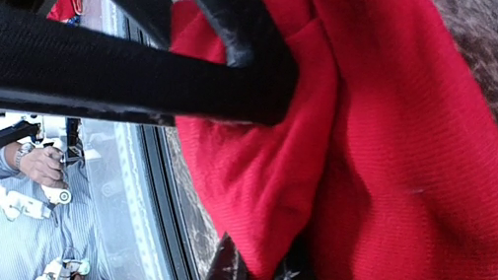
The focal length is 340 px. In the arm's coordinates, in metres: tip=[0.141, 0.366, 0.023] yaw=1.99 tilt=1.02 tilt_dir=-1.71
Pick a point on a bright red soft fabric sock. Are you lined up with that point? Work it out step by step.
Bright red soft fabric sock: pixel (385, 163)
Spot straight below the gripper: (306, 232)
Offset right in the image ≈ 0.028 m
Offset up in the image ≈ 0.027 m
Image right, in the arm's axes = (cos(yaw), sin(yaw)) = (cos(1.99), sin(1.99)) = (-0.407, 0.913)
Image up, in the arm's axes = (-sin(yaw), cos(yaw)) = (-0.913, -0.407)
Move = offset right × image right + offset up × image up = 0.028 × (-0.407, 0.913) + 0.027 × (-0.913, -0.407) = (-0.036, 0.015) m
Goal = tip + move = (0.141, 0.366) + (-0.036, 0.015) = (0.105, 0.381) m
Distance to move = √((-0.036)² + 0.015²) = 0.039 m
Lined up (within 0.02 m)? 0.039 ≥ 0.02, so no
